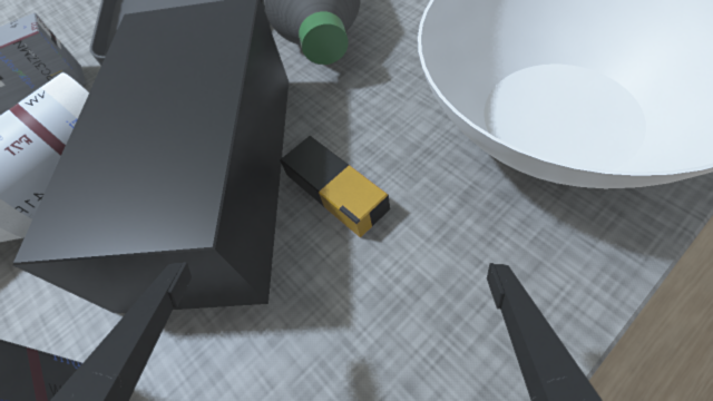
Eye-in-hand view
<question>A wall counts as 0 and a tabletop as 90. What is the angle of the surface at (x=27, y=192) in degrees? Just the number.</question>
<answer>14</answer>
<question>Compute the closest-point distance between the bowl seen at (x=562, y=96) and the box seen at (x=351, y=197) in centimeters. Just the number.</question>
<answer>4.9</answer>
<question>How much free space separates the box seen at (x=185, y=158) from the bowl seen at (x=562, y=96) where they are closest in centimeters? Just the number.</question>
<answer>8.7</answer>
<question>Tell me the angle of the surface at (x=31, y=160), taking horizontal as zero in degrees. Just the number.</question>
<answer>54</answer>
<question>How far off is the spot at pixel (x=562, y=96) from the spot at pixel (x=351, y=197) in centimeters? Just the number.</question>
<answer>14.7</answer>
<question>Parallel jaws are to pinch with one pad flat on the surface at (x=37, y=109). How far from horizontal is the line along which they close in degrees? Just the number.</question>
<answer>77</answer>
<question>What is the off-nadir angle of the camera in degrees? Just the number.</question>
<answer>33</answer>
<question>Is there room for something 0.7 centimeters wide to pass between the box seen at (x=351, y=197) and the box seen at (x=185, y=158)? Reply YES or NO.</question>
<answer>NO</answer>
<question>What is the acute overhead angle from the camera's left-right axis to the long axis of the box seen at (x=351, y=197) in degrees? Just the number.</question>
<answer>45</answer>
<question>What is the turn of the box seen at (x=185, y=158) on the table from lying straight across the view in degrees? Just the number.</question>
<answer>89</answer>
